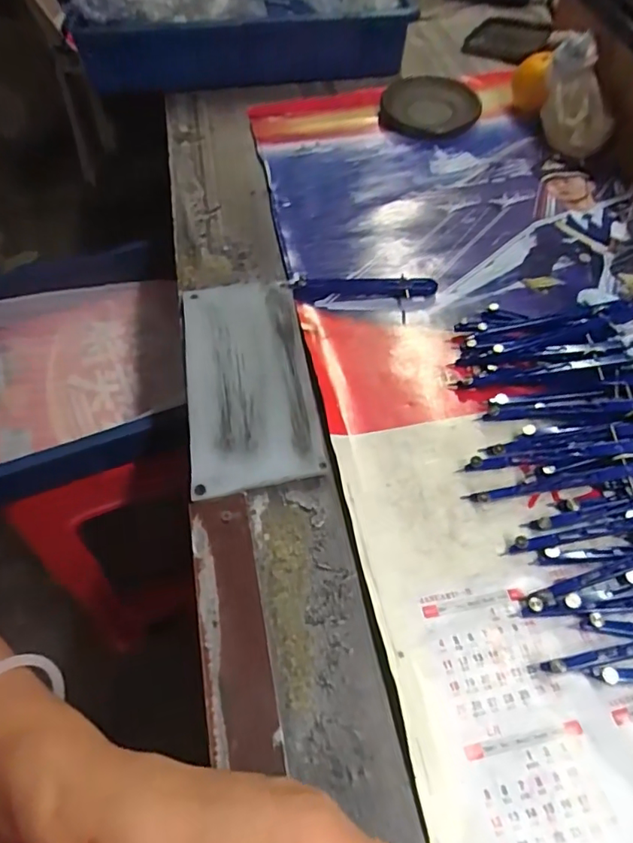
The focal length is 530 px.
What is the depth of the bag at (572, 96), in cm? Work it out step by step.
Edges: (562, 41), (588, 157)
Physical size ≈ 12.2 cm
Size in pixels = √((588 - 562)² + (157 - 41)²) = 119 px
Distance from the camera = focal length × physical size / size in pixels = 530 × 12.2 / 119 = 54.3 cm
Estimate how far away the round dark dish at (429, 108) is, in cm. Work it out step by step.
Edges: (379, 103), (481, 113)
Physical size ≈ 12.0 cm
Size in pixels = √((481 - 379)² + (113 - 103)²) = 102 px
Distance from the camera = focal length × physical size / size in pixels = 530 × 12.0 / 102 = 62.4 cm
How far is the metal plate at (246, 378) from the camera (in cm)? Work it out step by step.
Edges: (253, 282), (251, 489)
Physical size ≈ 16.0 cm
Size in pixels = √((253 - 251)² + (489 - 282)²) = 207 px
Distance from the camera = focal length × physical size / size in pixels = 530 × 16.0 / 207 = 41.0 cm
